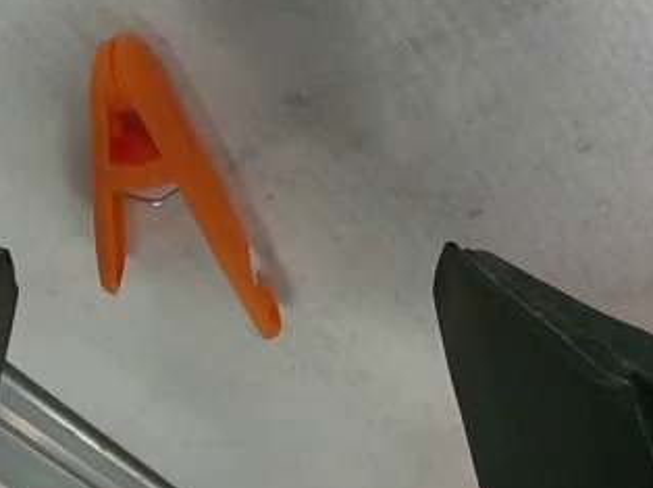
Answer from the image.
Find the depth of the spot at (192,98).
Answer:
6.3 in
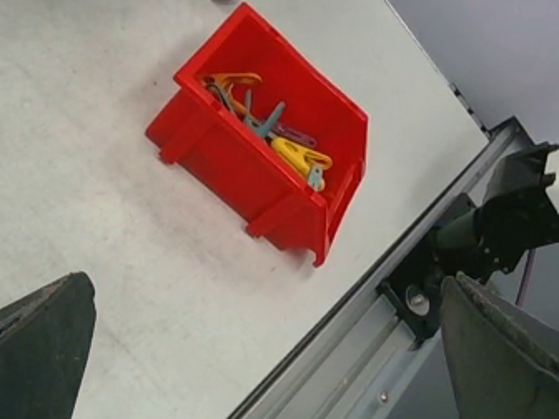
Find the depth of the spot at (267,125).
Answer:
21.3 in
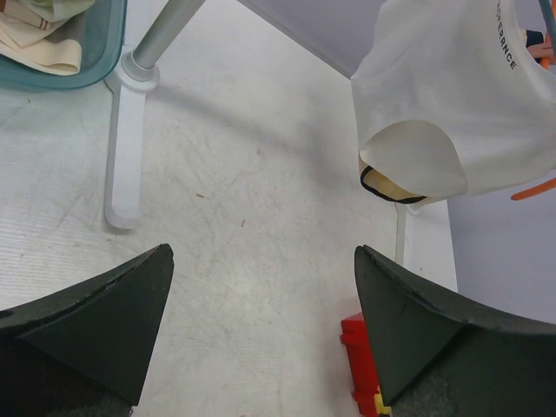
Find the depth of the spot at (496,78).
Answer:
12.7 in
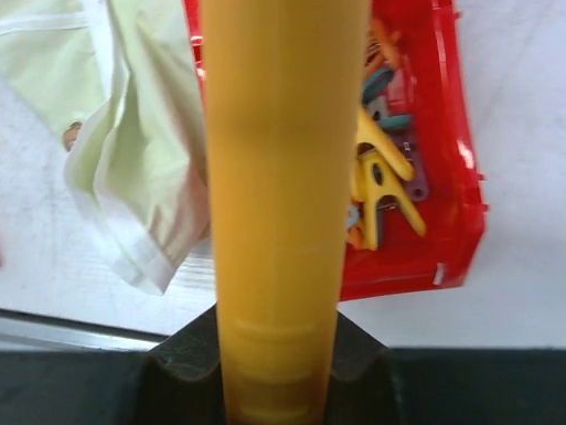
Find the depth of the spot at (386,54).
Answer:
9.0 in
